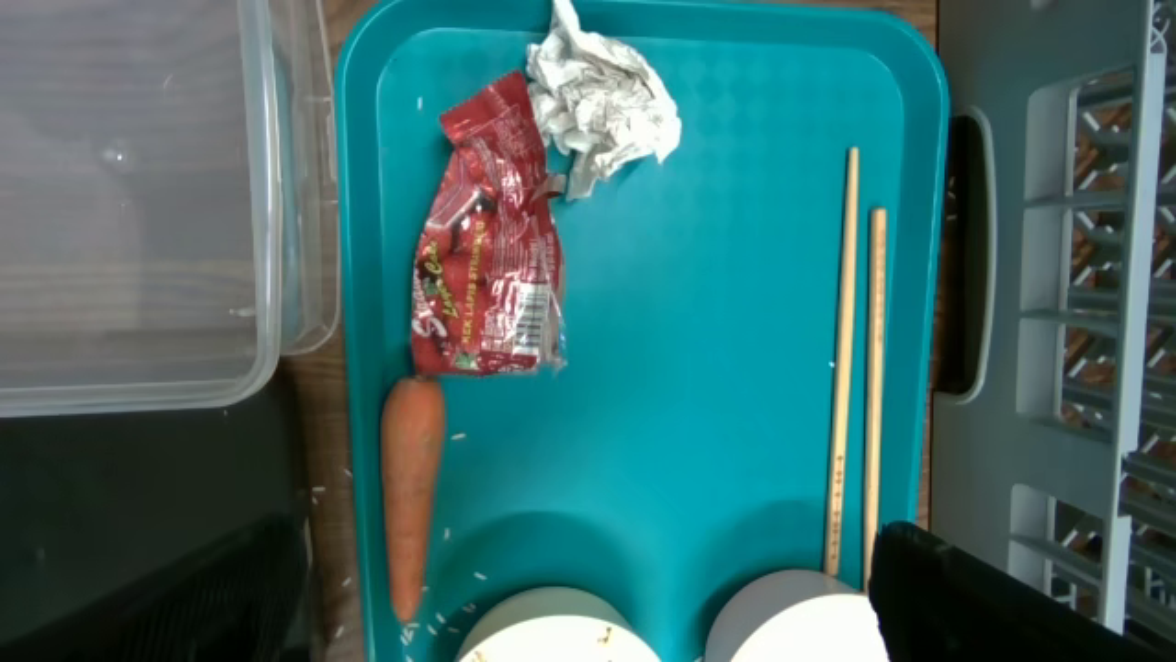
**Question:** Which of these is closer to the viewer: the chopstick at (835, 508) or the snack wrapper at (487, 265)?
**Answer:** I'd say the snack wrapper.

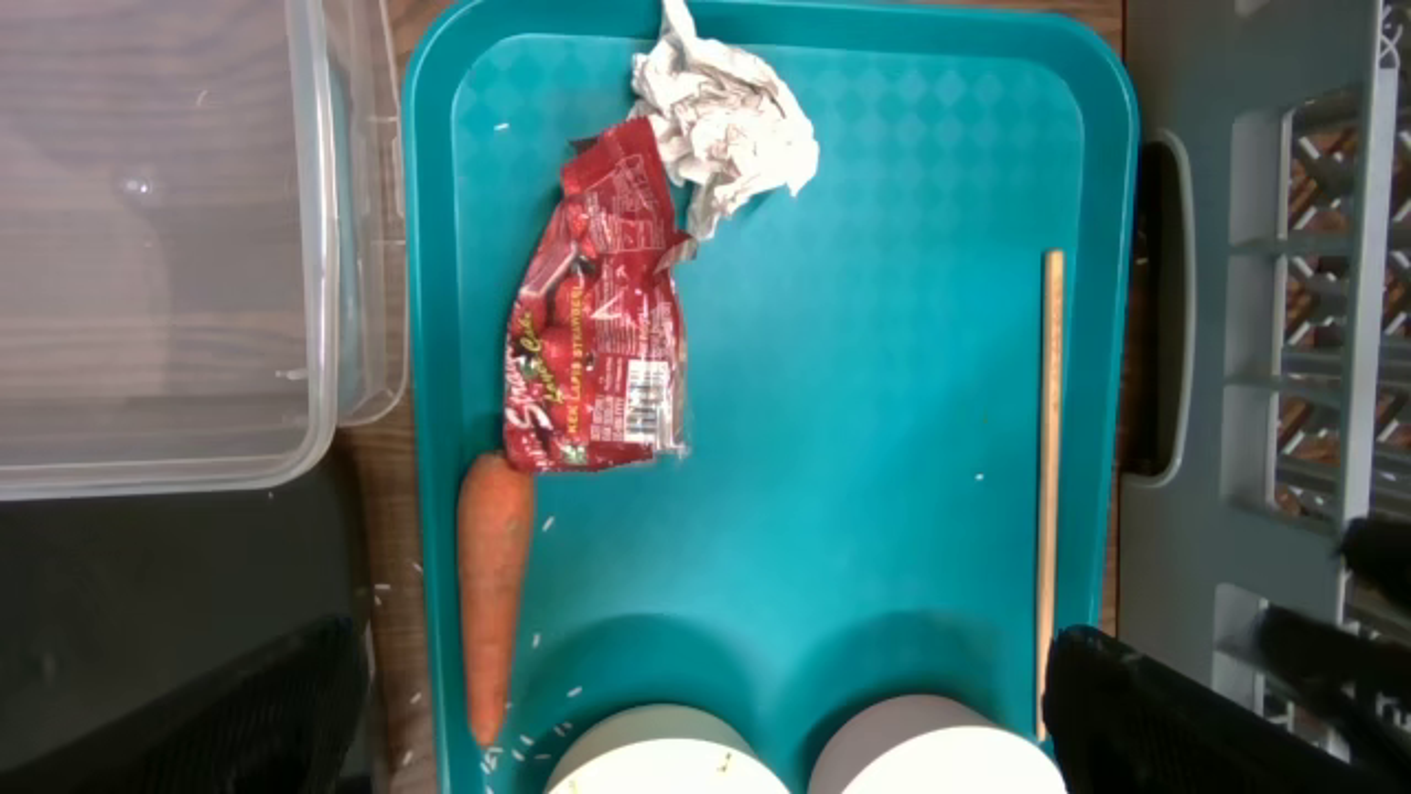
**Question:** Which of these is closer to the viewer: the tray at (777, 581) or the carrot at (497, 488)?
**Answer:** I'd say the carrot.

